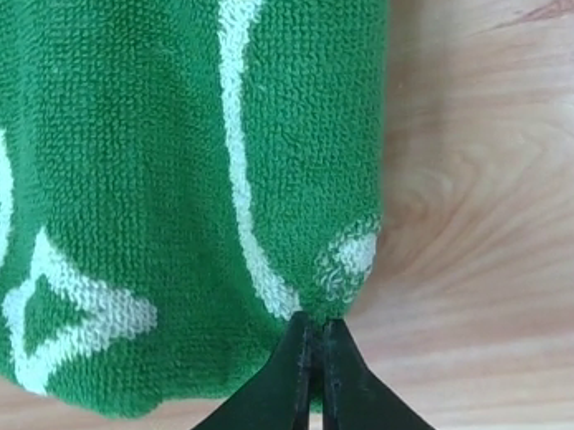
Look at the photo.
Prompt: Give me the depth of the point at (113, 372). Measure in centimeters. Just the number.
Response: 12.9

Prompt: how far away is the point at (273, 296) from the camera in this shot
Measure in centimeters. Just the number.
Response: 14.1

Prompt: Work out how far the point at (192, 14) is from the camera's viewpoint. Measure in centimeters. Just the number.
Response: 13.0

